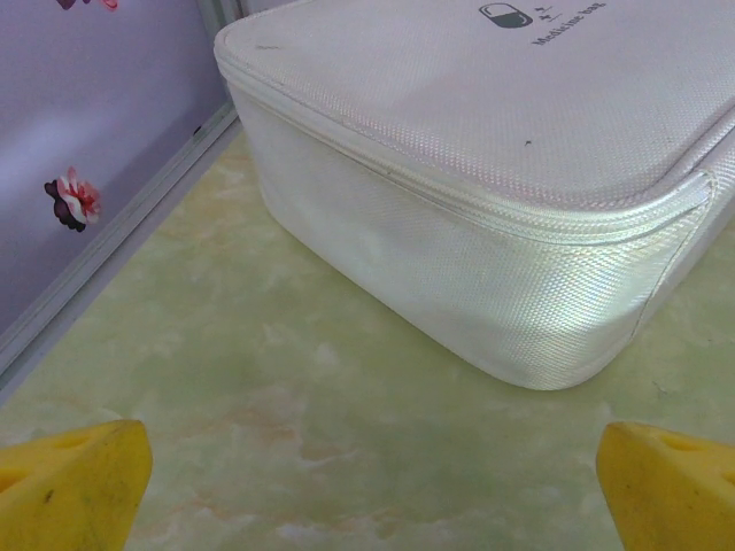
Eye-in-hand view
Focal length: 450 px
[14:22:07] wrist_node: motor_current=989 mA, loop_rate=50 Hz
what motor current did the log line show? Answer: the log line shows a motor current of 989 mA.
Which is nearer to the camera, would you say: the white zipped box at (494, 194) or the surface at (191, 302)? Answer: the white zipped box at (494, 194)
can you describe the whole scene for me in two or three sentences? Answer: a pale zipped case with a printed top sits on a greenish marbled surface. to the left there's a light purple panel with flower designs, and the two gripper fingers poke in at the bottom corners.
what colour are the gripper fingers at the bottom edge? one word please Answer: yellow
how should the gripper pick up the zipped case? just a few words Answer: grip gently, keep it level
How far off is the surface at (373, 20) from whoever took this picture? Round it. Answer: 9 inches
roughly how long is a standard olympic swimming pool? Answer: an olympic swimming pool is 50 metres long.
